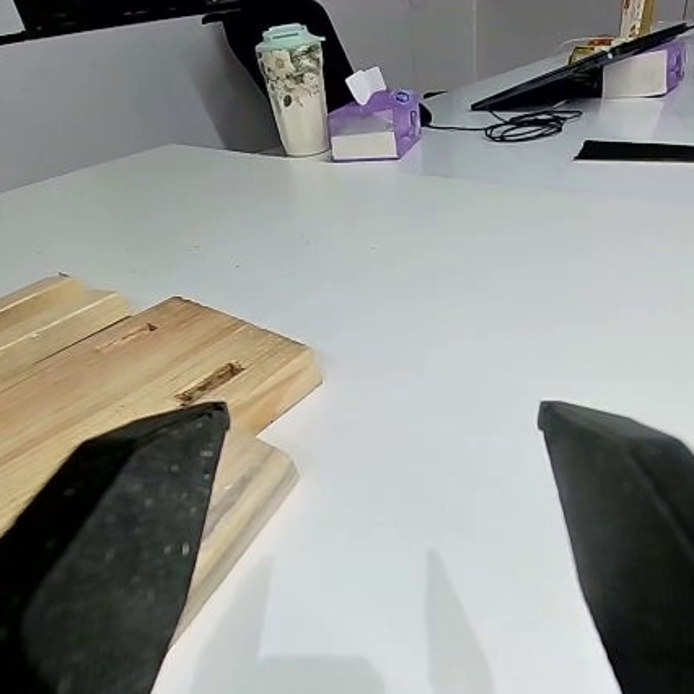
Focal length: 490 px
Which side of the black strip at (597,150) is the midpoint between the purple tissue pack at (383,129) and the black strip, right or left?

Left.

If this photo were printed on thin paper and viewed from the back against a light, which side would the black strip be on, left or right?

Left.

